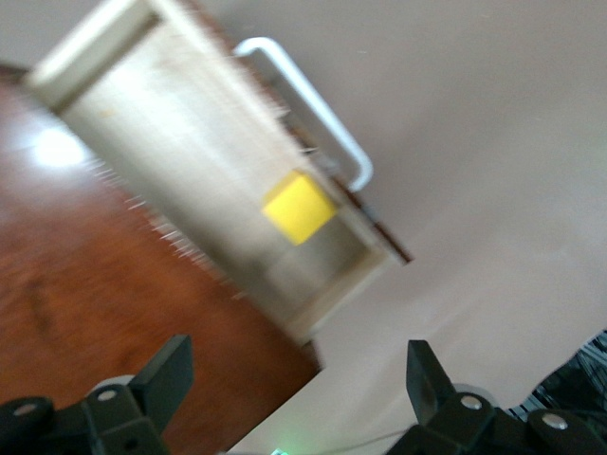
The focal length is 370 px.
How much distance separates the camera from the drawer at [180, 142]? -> 0.349 m
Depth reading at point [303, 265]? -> 0.413 m
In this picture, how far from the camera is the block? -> 0.350 m
